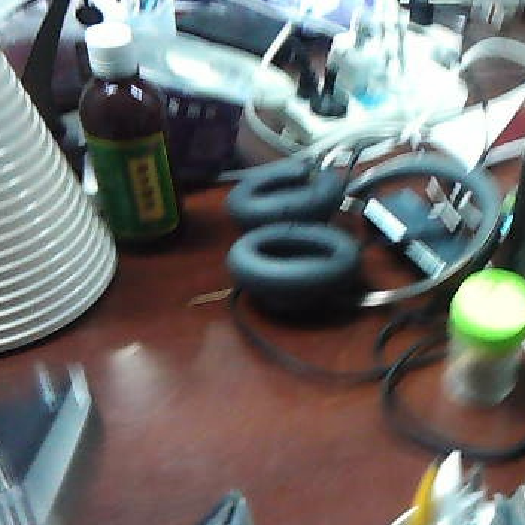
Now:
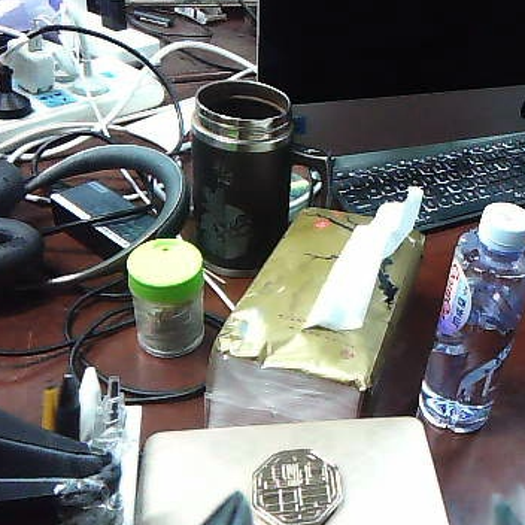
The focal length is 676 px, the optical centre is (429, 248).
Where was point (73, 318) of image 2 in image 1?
[384, 342]
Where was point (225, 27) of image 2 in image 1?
[523, 21]
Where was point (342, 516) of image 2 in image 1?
out of view
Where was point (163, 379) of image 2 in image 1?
[472, 430]
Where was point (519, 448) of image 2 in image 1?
out of view
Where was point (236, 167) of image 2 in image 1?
out of view
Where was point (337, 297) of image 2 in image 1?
out of view
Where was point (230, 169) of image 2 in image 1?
out of view
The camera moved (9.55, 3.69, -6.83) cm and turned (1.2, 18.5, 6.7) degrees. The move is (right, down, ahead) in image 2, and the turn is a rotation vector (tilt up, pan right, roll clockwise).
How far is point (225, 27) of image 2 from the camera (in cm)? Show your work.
Same point in image 1: (523, 21)
Lens distortion: small
Without the rotation = (523, 21) rotated by (-1.2, -18.5, -6.7) degrees = (276, 37)
Shift in x = 276 - 225 = 51 px
Pixels from centre = 276 - 429 = -153 px
Depth = (focal length * move right - pixels from centre * move ahead) / shift = (676 * 9.55 - (-153) * (-6.83)) / 51 = (6455.8 - 1044.99) / 51 = 5410.81 / 51 = 106.1 cm
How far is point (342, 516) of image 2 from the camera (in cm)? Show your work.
Same point in image 1: out of view, so can't triangulate
Depth ≈ 33.8 cm
